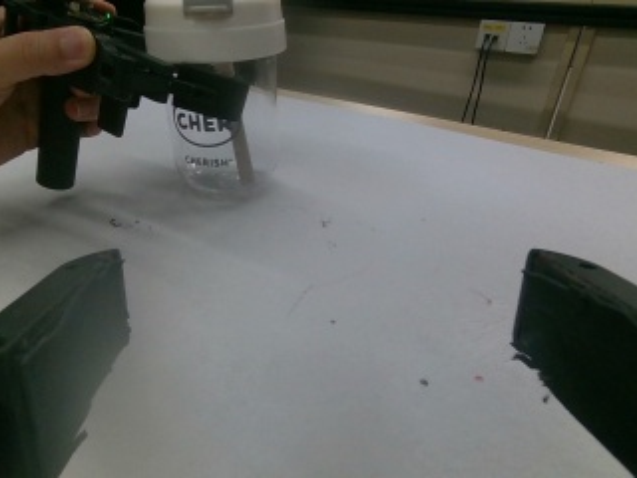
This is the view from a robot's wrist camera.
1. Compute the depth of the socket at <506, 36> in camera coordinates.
I'd say 1324 mm.
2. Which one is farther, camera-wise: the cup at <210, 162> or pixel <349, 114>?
Probably pixel <349, 114>.
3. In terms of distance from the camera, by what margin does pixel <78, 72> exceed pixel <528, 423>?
It's 45 mm farther away.
